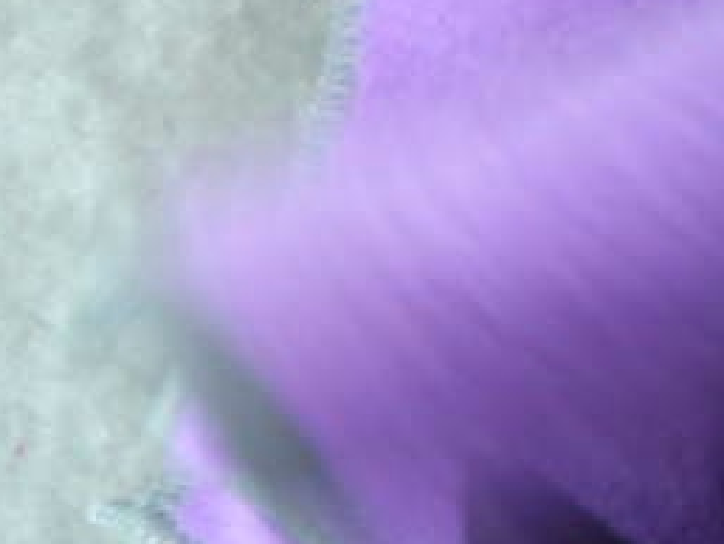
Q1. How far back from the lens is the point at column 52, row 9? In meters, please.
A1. Approximately 0.261 m.

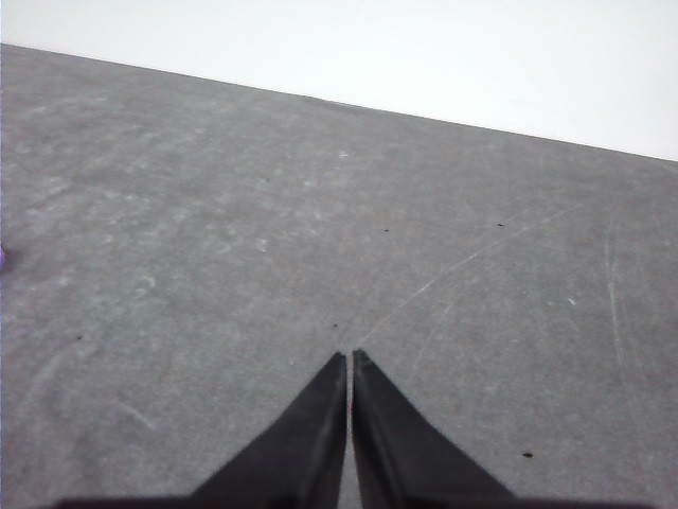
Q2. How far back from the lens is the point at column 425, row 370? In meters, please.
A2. Approximately 0.283 m.

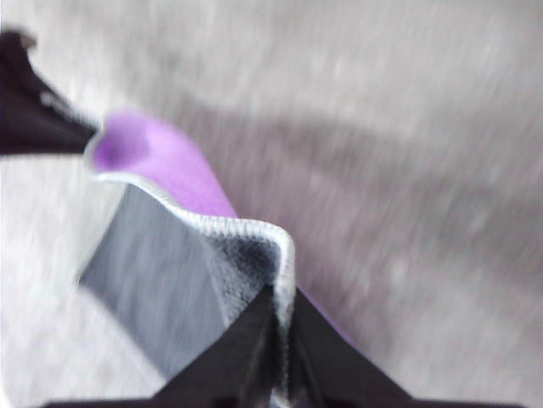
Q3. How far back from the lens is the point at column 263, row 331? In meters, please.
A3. Approximately 0.090 m.

